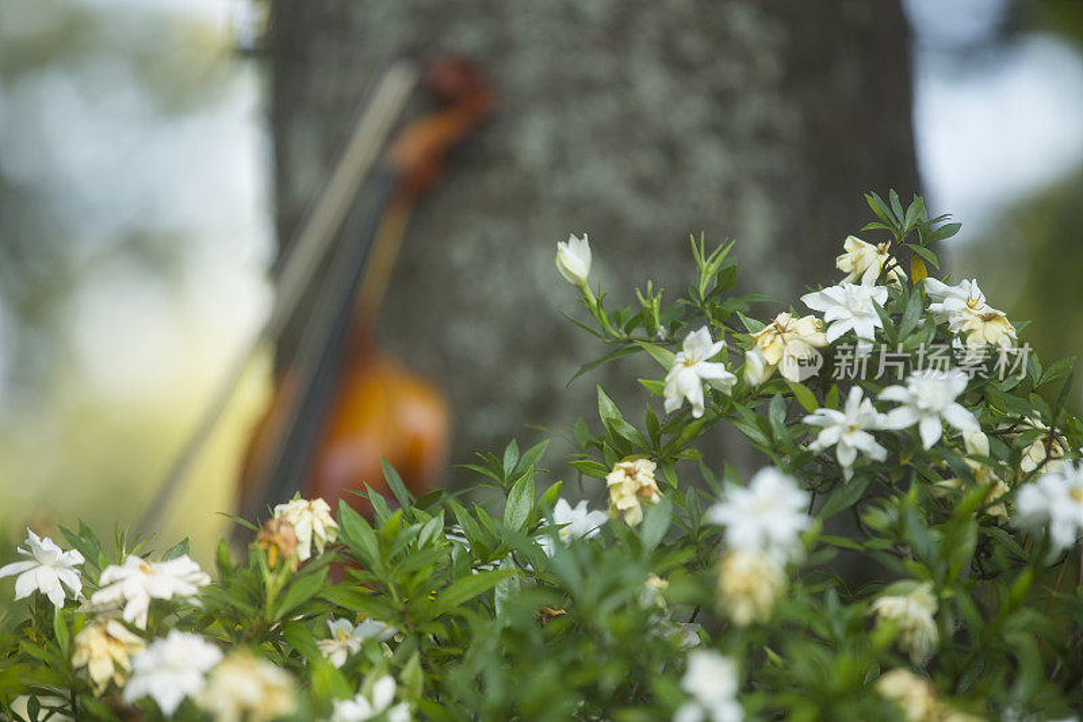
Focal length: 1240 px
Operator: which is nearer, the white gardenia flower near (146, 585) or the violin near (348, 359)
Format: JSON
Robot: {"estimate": "white gardenia flower"}
